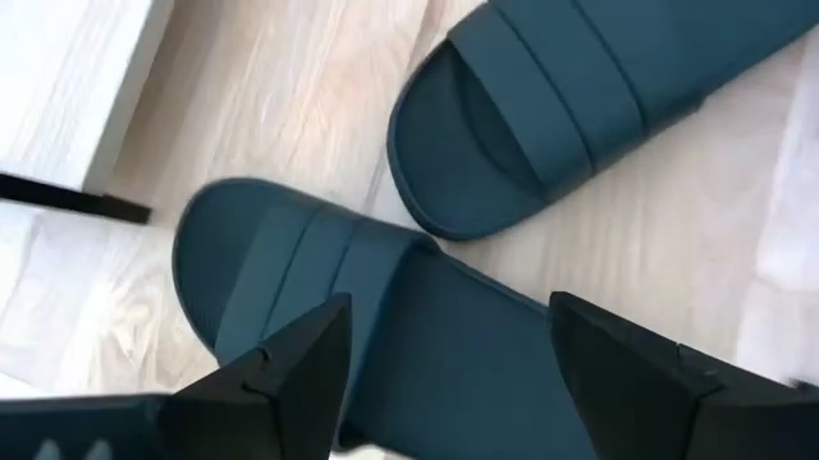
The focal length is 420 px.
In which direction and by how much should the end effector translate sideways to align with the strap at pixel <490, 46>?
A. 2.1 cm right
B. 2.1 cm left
A. 2.1 cm right
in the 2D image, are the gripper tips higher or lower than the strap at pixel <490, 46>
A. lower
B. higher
A. lower
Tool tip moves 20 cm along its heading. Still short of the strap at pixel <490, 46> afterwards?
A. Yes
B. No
B. No
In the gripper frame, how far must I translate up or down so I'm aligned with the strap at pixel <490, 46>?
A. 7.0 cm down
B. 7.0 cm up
B. 7.0 cm up
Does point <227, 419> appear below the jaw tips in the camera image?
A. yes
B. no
A. yes
